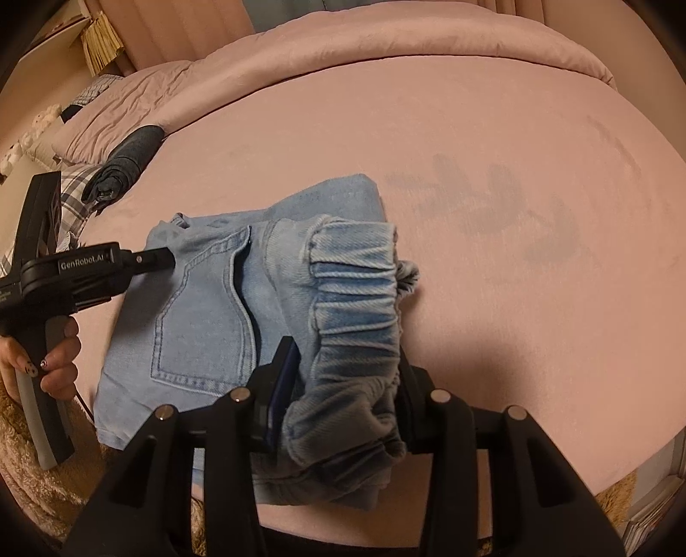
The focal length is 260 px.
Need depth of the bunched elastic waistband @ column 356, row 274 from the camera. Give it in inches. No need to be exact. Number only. 4
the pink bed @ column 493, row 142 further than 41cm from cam no
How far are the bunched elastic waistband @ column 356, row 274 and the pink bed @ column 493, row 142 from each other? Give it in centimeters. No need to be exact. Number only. 22
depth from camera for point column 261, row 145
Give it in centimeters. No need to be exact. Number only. 30
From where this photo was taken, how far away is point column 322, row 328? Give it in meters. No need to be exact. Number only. 0.09
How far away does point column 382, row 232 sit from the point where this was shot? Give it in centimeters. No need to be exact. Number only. 10
